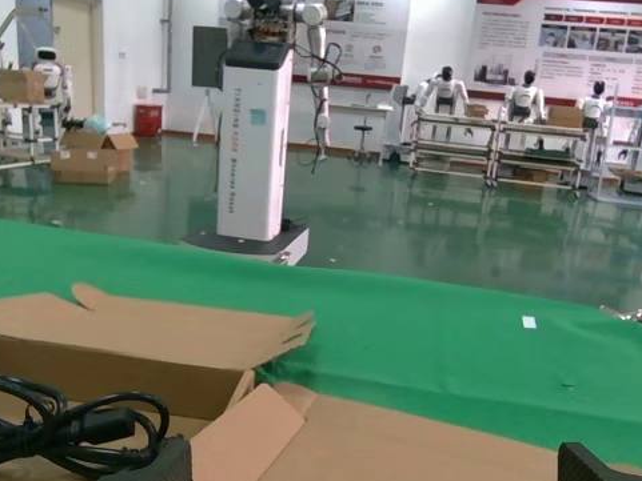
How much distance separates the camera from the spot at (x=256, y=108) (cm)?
Estimated at 248.1 centimetres.
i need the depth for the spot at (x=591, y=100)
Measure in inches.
About 231.8 inches.
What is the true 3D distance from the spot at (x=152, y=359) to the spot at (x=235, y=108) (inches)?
Around 86.4 inches, point to point.
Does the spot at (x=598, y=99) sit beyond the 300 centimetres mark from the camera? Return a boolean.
true
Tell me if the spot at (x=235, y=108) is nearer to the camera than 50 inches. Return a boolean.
false
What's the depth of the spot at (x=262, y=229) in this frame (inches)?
About 104.7 inches from the camera.
